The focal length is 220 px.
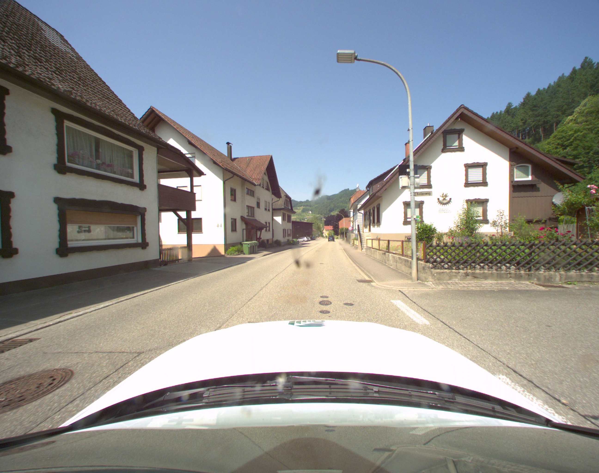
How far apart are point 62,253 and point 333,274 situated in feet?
29.4

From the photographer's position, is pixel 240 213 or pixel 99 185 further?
pixel 240 213

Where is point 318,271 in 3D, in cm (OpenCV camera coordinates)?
(65, 159, 1005)

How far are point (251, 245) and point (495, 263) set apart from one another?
16437 mm

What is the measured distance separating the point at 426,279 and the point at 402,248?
228 cm

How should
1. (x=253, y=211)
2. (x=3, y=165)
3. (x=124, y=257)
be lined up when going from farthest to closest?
(x=253, y=211)
(x=124, y=257)
(x=3, y=165)

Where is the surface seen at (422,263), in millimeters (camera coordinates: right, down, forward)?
(3692, 886, 6992)

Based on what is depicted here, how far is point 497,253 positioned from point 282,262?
1017 centimetres

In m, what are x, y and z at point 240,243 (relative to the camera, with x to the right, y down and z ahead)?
(-6.38, 0.77, 22.50)

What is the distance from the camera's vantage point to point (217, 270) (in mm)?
11099

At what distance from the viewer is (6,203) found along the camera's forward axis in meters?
5.82

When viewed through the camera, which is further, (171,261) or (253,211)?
(253,211)

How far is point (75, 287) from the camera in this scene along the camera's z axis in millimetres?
6824

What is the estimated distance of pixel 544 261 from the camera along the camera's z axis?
19.3ft

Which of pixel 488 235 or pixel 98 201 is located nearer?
pixel 98 201

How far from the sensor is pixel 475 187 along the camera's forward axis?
15419 mm

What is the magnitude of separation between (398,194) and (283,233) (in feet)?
87.8

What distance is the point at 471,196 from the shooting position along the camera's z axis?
1545 cm

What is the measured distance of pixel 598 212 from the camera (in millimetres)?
8002

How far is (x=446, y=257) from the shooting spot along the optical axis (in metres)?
6.73

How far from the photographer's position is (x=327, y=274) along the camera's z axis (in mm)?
9003

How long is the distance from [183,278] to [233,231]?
12.7 meters

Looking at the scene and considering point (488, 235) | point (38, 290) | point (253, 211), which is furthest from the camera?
point (253, 211)
